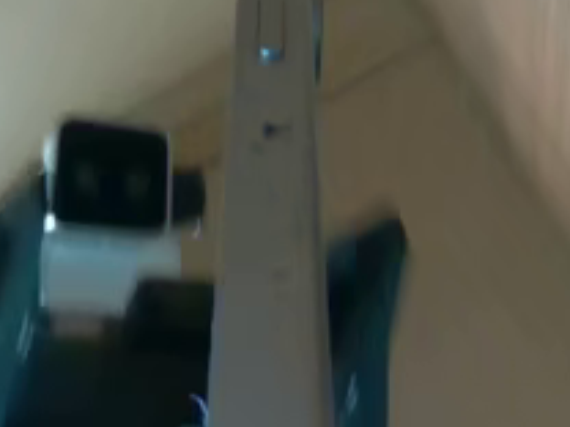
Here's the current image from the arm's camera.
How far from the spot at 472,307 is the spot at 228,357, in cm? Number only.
89.2

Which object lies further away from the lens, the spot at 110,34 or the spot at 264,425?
spot at 110,34

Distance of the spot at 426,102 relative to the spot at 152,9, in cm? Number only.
32.6

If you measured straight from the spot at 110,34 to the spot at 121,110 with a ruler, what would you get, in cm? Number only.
16.0

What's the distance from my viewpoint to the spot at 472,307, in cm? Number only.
94.6

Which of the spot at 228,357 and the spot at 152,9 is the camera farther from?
spot at 152,9

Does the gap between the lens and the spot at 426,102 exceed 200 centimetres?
No.

